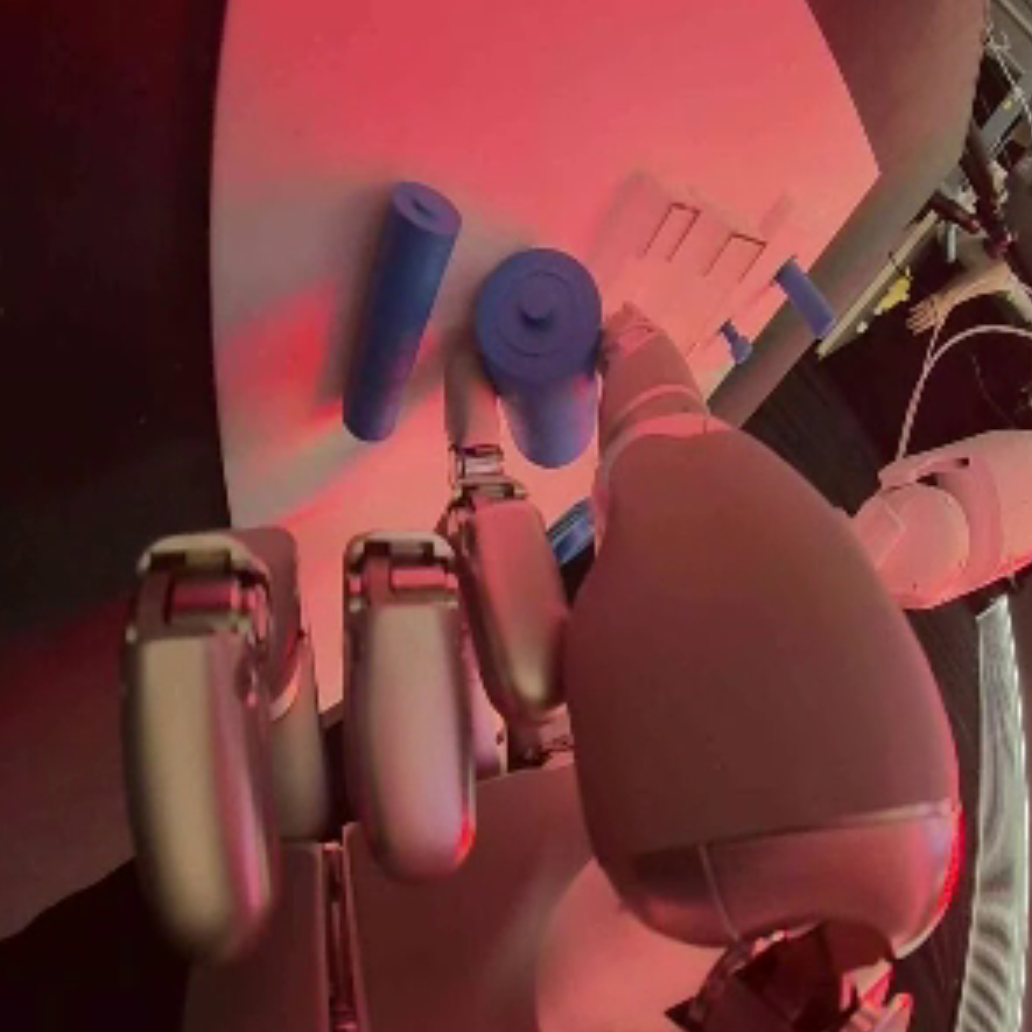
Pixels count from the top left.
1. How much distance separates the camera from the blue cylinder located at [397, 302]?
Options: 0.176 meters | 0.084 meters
0.084 meters
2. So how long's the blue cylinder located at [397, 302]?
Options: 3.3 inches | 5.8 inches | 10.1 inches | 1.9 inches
1.9 inches
